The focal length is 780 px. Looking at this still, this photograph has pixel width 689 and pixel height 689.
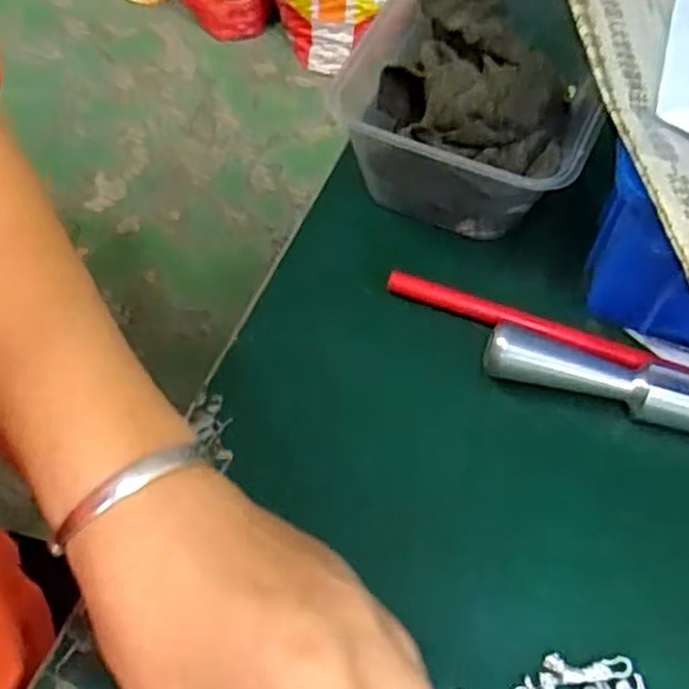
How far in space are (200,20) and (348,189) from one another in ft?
4.748

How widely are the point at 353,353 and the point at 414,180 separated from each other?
0.080 meters

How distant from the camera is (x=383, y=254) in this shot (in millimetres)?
362

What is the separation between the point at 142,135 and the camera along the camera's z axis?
4.841 ft

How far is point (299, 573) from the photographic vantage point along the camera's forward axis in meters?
0.215

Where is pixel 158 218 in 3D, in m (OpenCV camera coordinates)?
(-0.342, -0.233, 1.415)

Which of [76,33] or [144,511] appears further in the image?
[76,33]

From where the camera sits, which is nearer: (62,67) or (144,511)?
(144,511)

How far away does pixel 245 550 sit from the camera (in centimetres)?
21.2

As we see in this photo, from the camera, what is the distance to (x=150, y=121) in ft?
4.874

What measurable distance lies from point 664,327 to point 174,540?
0.771 ft

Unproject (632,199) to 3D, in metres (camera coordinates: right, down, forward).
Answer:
(0.114, -0.058, 0.323)

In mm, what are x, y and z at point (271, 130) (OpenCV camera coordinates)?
(-143, -413, 1506)

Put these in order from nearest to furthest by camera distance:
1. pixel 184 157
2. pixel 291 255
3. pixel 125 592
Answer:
pixel 125 592 → pixel 291 255 → pixel 184 157

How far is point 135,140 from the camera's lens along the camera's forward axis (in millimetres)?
1468

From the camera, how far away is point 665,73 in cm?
29.4

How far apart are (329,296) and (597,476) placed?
0.135m

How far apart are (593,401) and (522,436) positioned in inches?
1.28

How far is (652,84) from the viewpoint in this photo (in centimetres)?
29.1

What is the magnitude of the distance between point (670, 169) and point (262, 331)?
17.0cm

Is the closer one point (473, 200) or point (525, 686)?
point (525, 686)

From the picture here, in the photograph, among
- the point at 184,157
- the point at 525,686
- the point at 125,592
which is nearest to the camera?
the point at 125,592

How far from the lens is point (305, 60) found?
160.8 centimetres
